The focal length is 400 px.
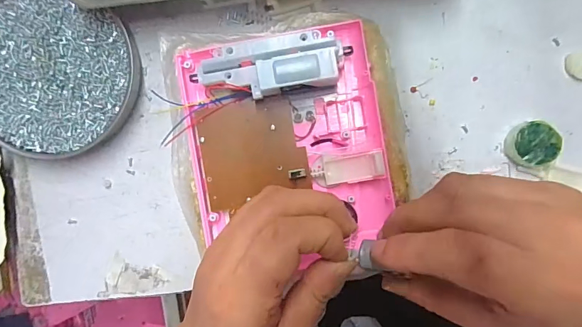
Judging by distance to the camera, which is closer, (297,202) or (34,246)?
(297,202)

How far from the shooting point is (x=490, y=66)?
1.007 feet

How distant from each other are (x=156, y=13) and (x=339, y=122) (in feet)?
0.574

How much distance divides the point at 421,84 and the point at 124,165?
24.7 centimetres

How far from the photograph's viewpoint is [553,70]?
0.999ft

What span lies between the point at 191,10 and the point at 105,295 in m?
0.244

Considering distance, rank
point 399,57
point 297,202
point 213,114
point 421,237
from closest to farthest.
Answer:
point 421,237, point 297,202, point 213,114, point 399,57

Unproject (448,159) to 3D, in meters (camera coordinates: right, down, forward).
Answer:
(0.122, -0.003, 0.312)

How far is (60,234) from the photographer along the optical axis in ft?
1.109

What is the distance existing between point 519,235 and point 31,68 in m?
0.356

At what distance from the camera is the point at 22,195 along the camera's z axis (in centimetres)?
34.1

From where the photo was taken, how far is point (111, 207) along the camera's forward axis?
33.5 centimetres

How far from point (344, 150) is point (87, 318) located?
905 mm

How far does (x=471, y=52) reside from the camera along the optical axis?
12.13 inches

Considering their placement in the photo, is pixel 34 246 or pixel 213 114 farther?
pixel 34 246

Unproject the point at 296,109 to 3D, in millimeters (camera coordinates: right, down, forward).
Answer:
(4, -39, 286)

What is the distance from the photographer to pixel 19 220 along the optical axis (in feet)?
1.119

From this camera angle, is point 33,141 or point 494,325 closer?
point 494,325

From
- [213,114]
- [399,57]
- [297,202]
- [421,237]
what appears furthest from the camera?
[399,57]

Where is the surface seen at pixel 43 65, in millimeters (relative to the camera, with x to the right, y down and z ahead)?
(-198, -78, 323)

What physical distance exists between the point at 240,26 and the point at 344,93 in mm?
105

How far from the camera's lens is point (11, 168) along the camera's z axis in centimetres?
34.0

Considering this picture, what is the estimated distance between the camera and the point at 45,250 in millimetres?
339
